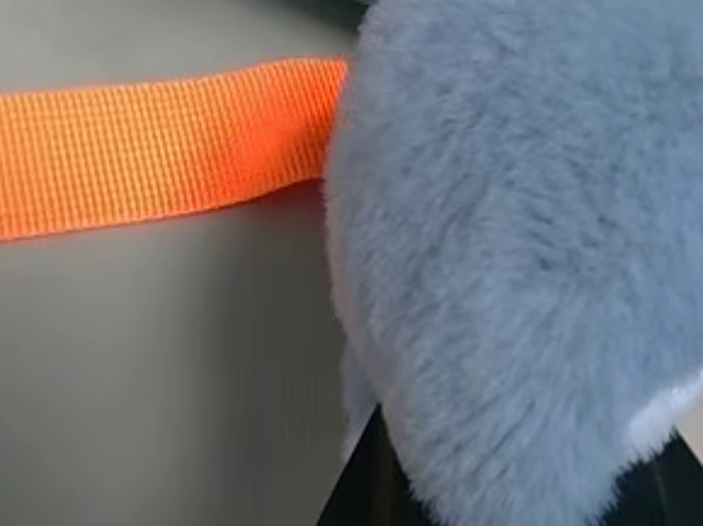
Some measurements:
1. From where this photo was taken, how far away is the spot at pixel column 459, row 406 (inches)? Return JSON.
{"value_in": 3}
2. need distance the spot at pixel column 359, row 267 to the spot at pixel column 597, row 466
In inches, please. Return JSON.
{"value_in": 1}
3. Give the depth of the spot at pixel column 532, row 379 relative to the camera. In inches, please. Return JSON.
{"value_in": 3}
4. Tell me how far into the scene the spot at pixel column 359, row 267 sits, measured from the camera. In inches, please. Return JSON.
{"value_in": 3}
